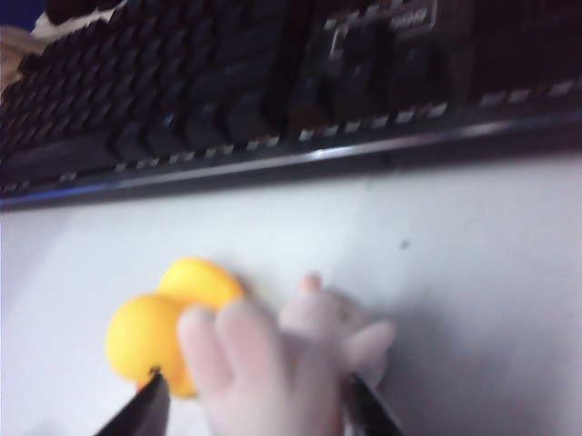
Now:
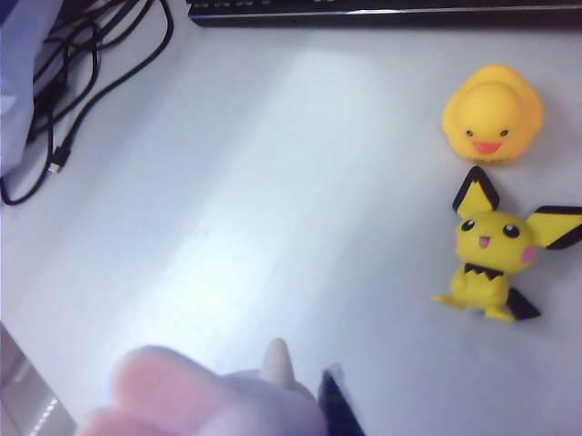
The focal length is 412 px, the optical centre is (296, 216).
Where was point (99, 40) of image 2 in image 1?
out of view
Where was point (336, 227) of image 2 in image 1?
[32, 414]
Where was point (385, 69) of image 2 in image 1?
[108, 216]
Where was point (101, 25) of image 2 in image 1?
out of view
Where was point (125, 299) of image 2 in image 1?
out of view
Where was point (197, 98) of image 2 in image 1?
out of view
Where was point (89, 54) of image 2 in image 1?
out of view
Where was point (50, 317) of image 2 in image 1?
out of view
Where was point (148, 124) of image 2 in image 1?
out of view
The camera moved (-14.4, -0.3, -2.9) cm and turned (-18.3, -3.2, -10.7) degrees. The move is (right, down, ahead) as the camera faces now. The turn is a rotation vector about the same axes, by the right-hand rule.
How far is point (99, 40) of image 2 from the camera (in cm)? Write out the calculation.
In image 1: out of view, so can't triangulate
Depth ≈ 41.4 cm
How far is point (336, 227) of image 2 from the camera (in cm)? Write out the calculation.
In image 1: (32, 414)
Lens distortion: small
With the camera's turn undone = (32, 414) rotated by (18.3, 3.2, 10.7) degrees = (64, 223)
Shift in x = 64 − 336 = -272 px
Pixels from centre = 64 − 296 = -232 px
Depth = (focal length × move right − pixels from centre × move ahead) / shift = (412 × (-14.4) − (-232) × (-2.9)) / (-272) = (-5932.8 − 672.8) / (-272) = -6605.6 / (-272) = 24.3 cm
